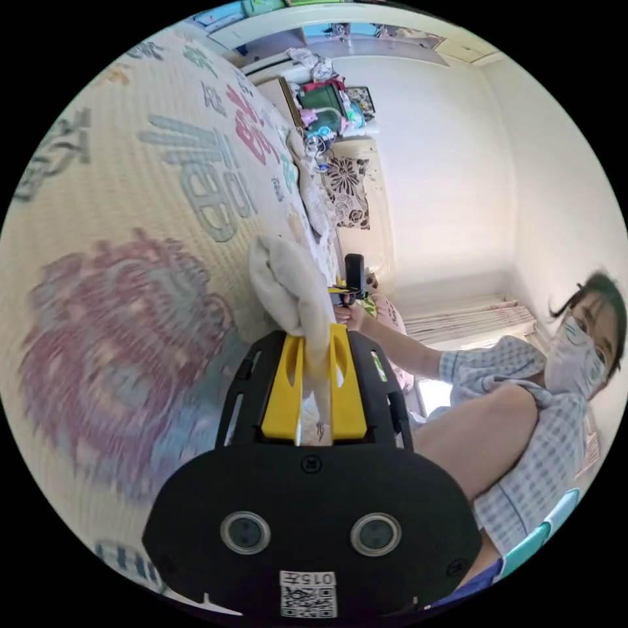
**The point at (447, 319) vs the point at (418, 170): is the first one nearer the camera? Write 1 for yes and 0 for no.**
0

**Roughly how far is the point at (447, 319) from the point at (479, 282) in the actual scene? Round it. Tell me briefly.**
The real-world distance between the point at (447, 319) and the point at (479, 282) is approximately 4 ft.

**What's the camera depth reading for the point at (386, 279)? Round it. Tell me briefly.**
From where the picture was taken, the point at (386, 279) is about 8 ft away.

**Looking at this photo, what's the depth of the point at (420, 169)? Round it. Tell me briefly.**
Looking through the camera, the point at (420, 169) is about 5 ft away.

